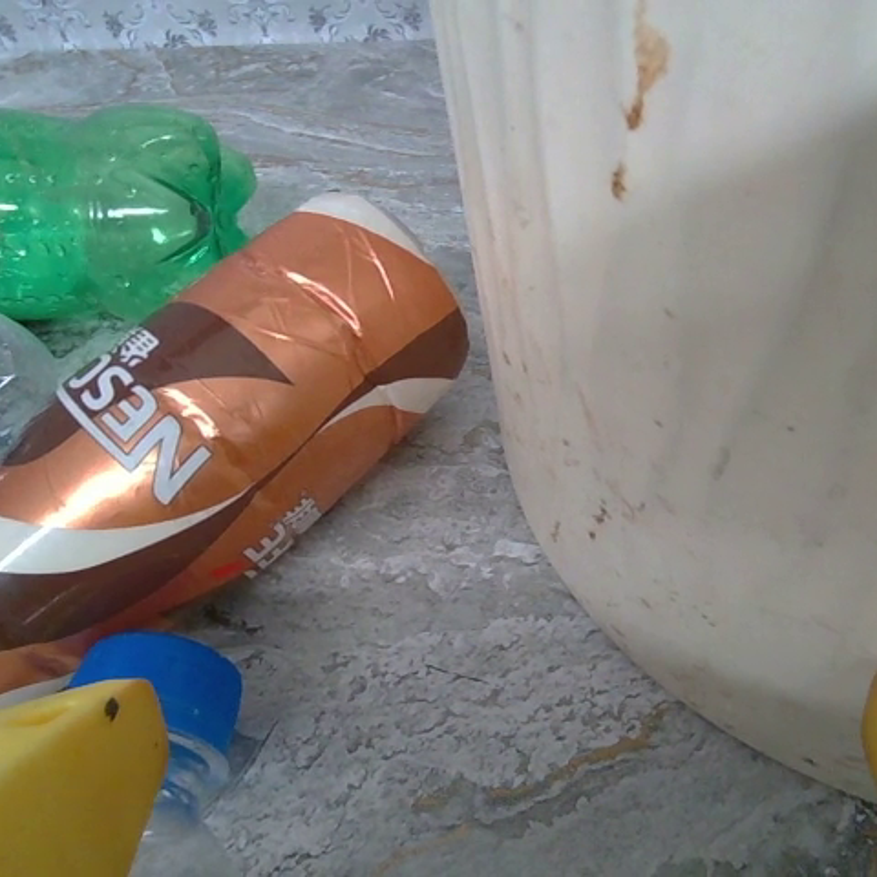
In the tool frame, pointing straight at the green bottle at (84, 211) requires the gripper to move up.
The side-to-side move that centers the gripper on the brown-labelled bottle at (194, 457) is 59 millimeters to the left.
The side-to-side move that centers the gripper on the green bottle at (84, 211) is 115 millimeters to the left.
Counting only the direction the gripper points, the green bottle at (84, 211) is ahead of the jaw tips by 131 millimeters.
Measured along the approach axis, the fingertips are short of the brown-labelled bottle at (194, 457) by 49 millimeters.
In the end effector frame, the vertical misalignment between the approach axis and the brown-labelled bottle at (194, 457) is 12 millimeters up.
